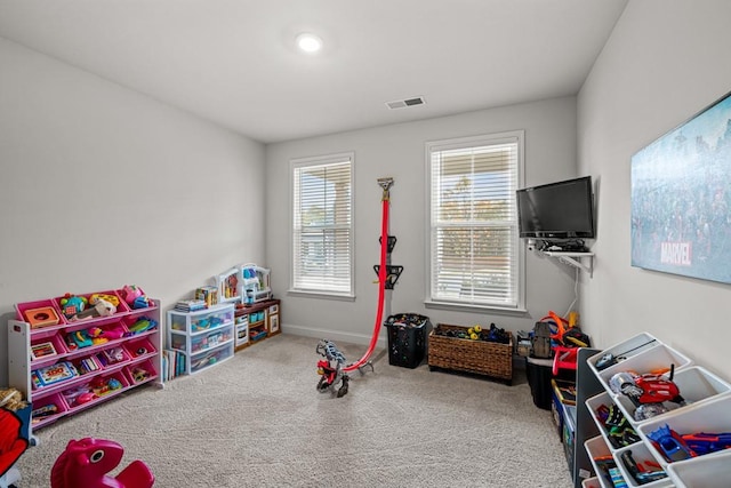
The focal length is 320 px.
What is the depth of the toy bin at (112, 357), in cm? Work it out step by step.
Opposite edges: (99, 360), (127, 351)
Physical size ≈ 24.1 cm
Size in pixels = √((127 − 99)² + (360 − 351)²) = 29 px
Distance = focal length × physical size ÷ size in pixels = 320 × 24.1 ÷ 29 = 265.9 cm
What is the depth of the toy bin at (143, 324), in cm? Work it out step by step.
Opposite edges: (125, 332), (157, 322)
Physical size ≈ 30.0 cm
Size in pixels = √((157 − 125)² + (332 − 322)²) = 34 px
Distance = focal length × physical size ÷ size in pixels = 320 × 30.0 ÷ 34 = 282.4 cm
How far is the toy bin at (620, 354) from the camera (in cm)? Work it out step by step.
Opposite edges: (590, 367), (654, 337)
Physical size ≈ 32.5 cm
Size in pixels = √((654 − 590)² + (367 − 337)²) = 71 px
Distance = focal length × physical size ÷ size in pixels = 320 × 32.5 ÷ 71 = 146.5 cm
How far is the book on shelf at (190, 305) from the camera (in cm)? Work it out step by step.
Opposite edges: (173, 306), (206, 304)
Physical size ≈ 33.8 cm
Size in pixels = √((206 − 173)² + (306 − 304)²) = 33 px
Distance = focal length × physical size ÷ size in pixels = 320 × 33.8 ÷ 33 = 327.8 cm
